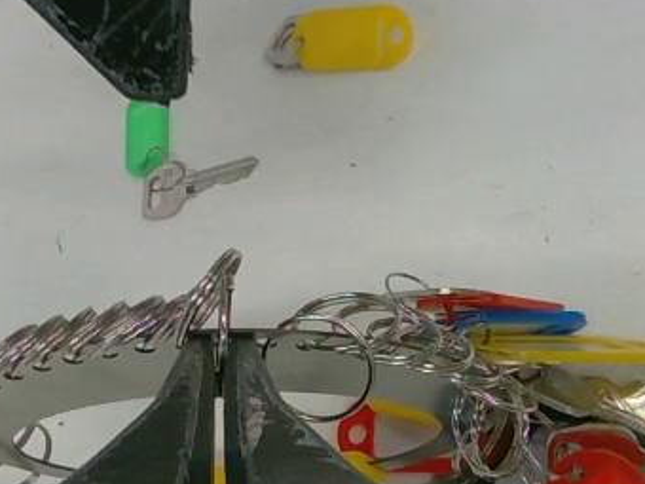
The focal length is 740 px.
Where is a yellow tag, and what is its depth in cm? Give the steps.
Pixel: (346, 37)
Endpoints: (298, 40), (412, 36)
Size in pixels = √((412 - 298)² + (40 - 36)²) = 114 px
True size ≈ 4.3 cm
Depth = focal length × true size / size in pixels = 740 × 4.3 / 114 = 27.9 cm
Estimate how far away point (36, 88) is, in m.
0.380
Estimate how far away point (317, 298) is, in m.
0.241
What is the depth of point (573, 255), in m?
0.206
